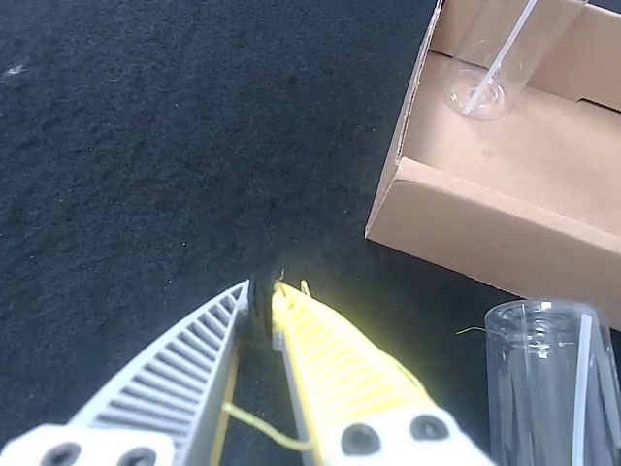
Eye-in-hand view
Operator: Is the spot at pixel (444, 313) more than 0.1 m from where the picture was taken?
1: Yes 2: No
Robot: 1
Operator: If I'm looking through this camera, how far away is the spot at pixel (98, 308)?
1: 0.291 m 2: 0.175 m
Robot: 2
Operator: What's the range from the camera to the spot at pixel (574, 28)?
1: 0.464 m 2: 0.237 m
Robot: 2
Operator: Which sits in front relative to the camera, the spot at pixel (265, 197) or the spot at pixel (604, 136)?
1: the spot at pixel (604, 136) 2: the spot at pixel (265, 197)
Robot: 2
Operator: So how far away from us is the spot at pixel (271, 243) in this picture?
1: 0.066 m 2: 0.199 m 3: 0.114 m
Robot: 2
